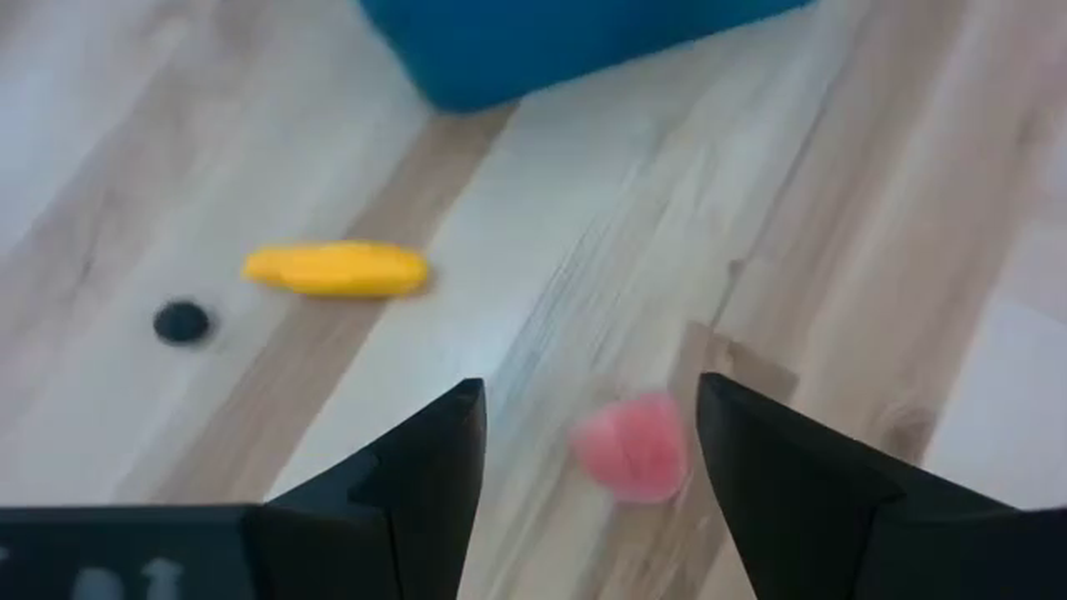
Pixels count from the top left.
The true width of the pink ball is 3 centimetres.
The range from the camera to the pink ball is 17 centimetres.
